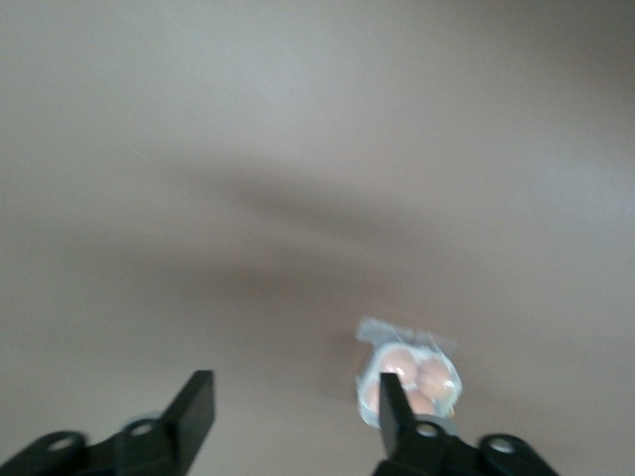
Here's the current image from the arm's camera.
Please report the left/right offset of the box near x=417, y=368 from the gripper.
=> Right: 12 centimetres
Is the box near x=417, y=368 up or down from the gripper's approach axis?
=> Down
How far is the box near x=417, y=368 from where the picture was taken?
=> 45 centimetres
